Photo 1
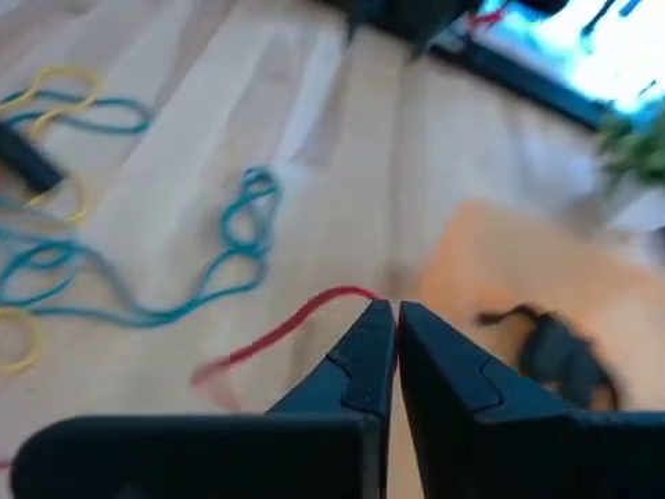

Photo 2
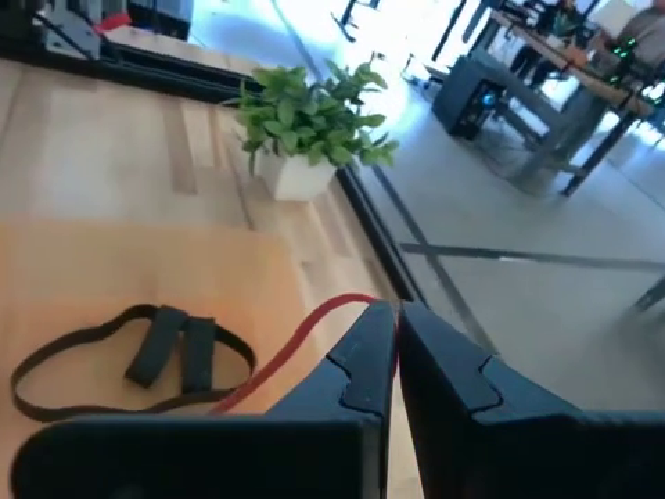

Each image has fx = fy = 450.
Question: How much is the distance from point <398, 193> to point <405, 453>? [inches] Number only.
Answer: 89.1

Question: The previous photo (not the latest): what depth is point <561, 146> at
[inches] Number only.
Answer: 21.5

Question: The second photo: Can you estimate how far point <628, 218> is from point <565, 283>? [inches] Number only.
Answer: 68.5

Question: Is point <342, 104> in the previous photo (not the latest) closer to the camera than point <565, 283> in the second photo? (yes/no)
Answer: Yes.

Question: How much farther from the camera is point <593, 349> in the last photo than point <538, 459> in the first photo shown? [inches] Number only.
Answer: 80.6

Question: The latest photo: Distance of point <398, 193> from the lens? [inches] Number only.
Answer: 99.5

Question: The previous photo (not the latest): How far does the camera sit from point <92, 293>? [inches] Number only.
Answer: 9.4

